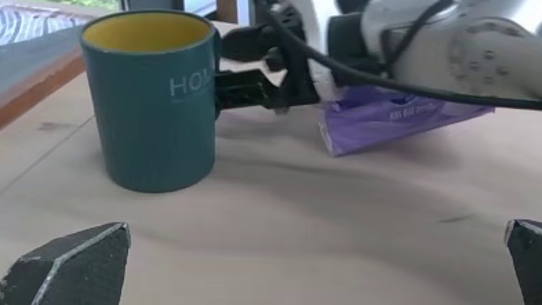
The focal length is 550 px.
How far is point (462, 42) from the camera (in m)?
0.290
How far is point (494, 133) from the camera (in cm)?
40.5
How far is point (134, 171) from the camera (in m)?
0.333
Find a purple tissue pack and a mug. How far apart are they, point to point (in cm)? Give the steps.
Purple tissue pack: at (396, 115), depth ≈ 37.1 cm
Mug: at (153, 95), depth ≈ 30.5 cm
Gap in the image plane ≈ 15.1 cm
Depth gap = 37.1 - 30.5 = 6.6 cm
Distance = √(gap in the image plane² + depth gap²) = √(15.1² + 6.6²) = 16.5 cm
